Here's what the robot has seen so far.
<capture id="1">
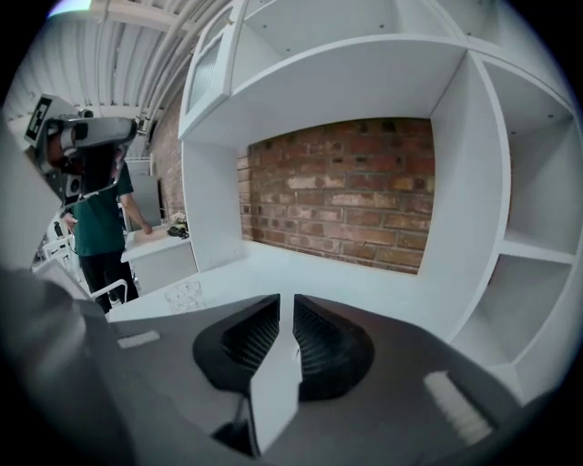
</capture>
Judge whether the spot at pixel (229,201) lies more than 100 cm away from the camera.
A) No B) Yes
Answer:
A)
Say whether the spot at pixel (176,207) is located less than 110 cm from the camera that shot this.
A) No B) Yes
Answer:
A)
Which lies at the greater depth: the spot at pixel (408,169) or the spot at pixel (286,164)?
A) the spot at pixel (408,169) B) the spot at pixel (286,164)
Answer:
B)
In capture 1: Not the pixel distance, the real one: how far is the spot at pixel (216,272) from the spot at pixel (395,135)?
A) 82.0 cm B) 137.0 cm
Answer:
A)
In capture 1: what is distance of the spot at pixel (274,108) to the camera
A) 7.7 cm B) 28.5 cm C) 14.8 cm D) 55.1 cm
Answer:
B)
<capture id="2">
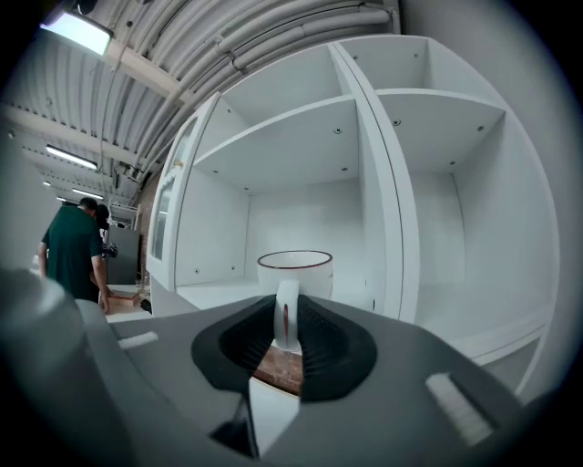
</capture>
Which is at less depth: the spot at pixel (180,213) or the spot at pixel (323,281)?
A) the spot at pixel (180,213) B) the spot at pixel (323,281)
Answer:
B)
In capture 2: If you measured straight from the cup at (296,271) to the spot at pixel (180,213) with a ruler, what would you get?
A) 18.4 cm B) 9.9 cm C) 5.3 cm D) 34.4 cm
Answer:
D)
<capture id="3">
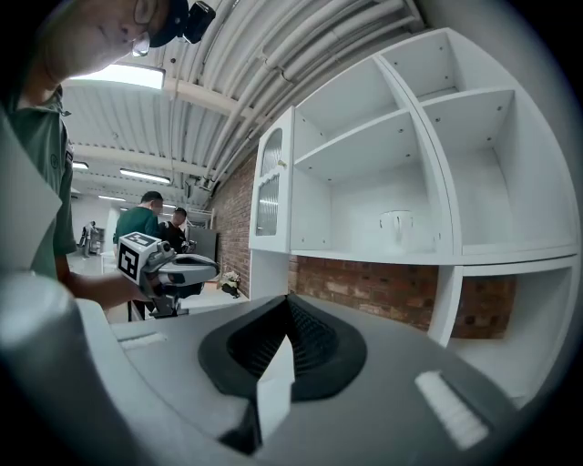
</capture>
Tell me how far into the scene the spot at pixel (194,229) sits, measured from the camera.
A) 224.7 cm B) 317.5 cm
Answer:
A)
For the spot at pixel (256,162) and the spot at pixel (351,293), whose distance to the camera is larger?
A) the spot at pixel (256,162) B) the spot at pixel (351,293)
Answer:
A)
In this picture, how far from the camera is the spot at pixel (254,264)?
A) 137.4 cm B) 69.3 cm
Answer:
B)
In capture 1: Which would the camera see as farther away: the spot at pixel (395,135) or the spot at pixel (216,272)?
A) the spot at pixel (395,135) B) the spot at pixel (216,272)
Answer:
B)
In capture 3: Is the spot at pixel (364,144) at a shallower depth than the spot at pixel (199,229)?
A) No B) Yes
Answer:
B)
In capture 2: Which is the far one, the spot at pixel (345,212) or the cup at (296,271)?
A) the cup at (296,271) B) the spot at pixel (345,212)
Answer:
B)
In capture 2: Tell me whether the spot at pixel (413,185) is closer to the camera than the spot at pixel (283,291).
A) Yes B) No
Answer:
B)
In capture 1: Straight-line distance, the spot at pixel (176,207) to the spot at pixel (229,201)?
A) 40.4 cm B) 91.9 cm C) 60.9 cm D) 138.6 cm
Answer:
D)
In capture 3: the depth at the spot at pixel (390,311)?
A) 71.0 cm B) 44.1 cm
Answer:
B)
